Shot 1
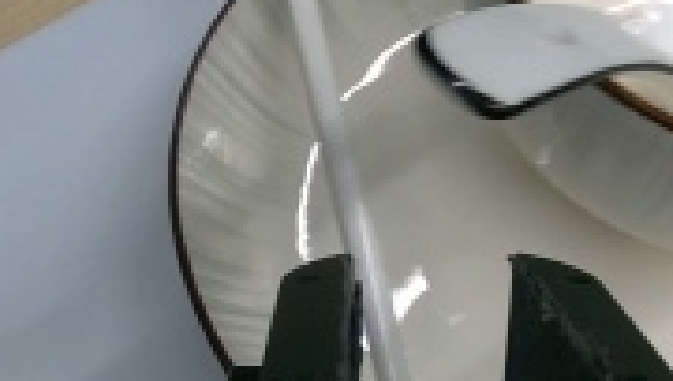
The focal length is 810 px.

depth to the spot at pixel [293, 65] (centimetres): 19.8
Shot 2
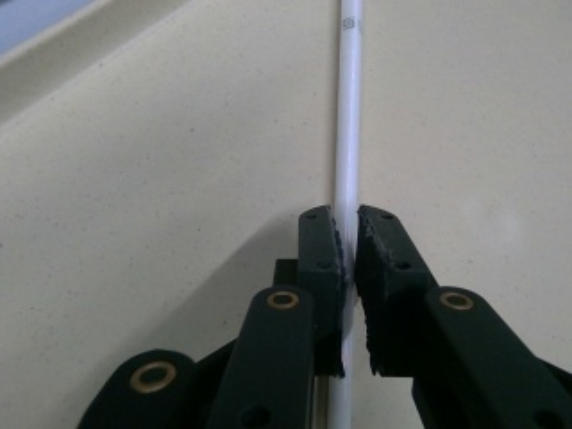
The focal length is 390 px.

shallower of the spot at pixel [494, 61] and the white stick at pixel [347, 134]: white stick at pixel [347, 134]
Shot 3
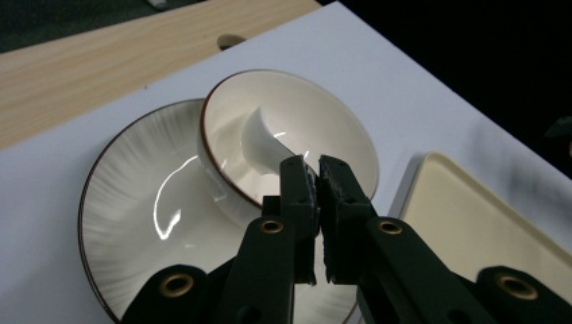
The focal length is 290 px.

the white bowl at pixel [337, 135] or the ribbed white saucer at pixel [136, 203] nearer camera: ribbed white saucer
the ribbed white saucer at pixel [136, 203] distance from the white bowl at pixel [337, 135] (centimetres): 14.2
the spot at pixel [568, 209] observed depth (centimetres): 42.1
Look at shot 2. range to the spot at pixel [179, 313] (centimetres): 10.5
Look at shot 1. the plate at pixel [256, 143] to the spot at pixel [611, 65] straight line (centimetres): 9.2
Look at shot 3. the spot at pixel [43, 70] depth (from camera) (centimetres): 23.9
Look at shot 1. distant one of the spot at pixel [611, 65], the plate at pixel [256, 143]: plate at pixel [256, 143]
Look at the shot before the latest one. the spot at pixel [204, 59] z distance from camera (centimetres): 13.4
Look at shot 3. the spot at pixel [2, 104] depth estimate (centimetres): 21.2
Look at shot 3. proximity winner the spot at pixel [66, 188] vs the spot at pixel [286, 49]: spot at pixel [66, 188]
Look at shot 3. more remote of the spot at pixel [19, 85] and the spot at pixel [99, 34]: spot at pixel [99, 34]
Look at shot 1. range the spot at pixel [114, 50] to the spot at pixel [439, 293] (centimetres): 11.0
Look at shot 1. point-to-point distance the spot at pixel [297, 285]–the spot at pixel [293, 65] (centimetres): 10.9
